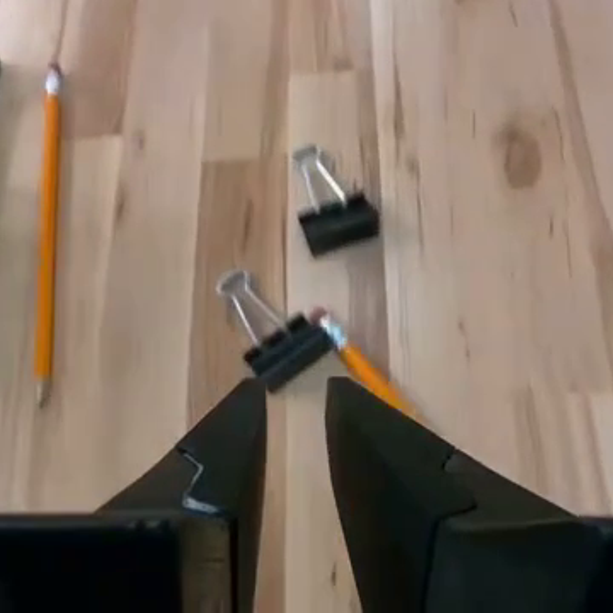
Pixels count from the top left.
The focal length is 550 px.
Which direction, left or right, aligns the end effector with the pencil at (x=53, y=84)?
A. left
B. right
A
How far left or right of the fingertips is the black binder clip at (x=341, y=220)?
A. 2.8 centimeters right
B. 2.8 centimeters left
A
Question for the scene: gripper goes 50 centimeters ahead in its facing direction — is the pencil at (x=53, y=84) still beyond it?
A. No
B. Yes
A
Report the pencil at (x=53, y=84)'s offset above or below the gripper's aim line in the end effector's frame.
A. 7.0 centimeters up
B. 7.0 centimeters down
A
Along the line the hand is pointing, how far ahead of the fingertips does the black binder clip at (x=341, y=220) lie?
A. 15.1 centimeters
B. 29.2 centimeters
A
